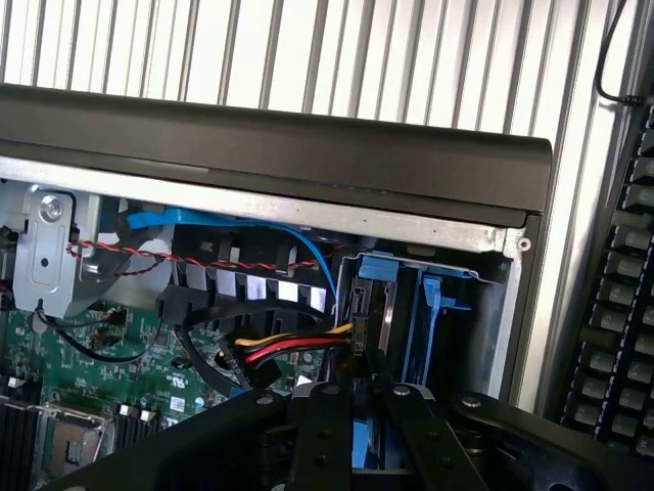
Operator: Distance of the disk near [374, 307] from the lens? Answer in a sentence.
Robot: From where the picture was taken, the disk near [374, 307] is about 18.4 centimetres away.
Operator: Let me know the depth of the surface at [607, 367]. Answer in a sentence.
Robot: The distance from the camera to the surface at [607, 367] is 27.2 centimetres.
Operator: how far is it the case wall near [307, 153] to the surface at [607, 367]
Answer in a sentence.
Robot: As the crow flies, the case wall near [307, 153] to the surface at [607, 367] is 25.7 centimetres.
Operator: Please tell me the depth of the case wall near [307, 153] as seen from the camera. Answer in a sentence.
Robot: The camera depth at the case wall near [307, 153] is 16.7 centimetres.
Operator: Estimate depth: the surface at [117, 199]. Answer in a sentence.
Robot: The estimated depth of the surface at [117, 199] from the camera is 21.1 centimetres.
